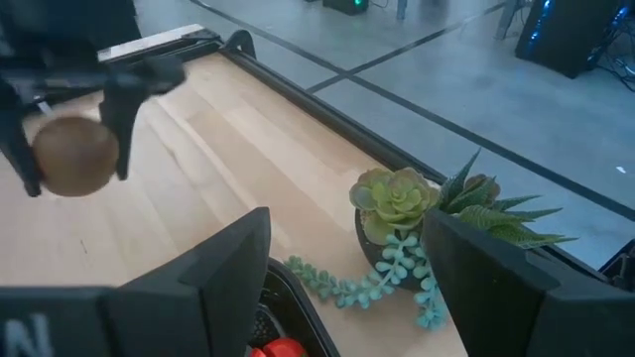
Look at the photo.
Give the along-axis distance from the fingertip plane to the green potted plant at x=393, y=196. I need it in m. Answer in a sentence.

The axial distance from the jaws to the green potted plant at x=393, y=196 is 0.13 m.

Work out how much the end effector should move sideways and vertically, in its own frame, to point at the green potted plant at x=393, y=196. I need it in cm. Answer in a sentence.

Aligning the claw with the green potted plant at x=393, y=196 in gripper coordinates takes 5 cm right and 5 cm down.

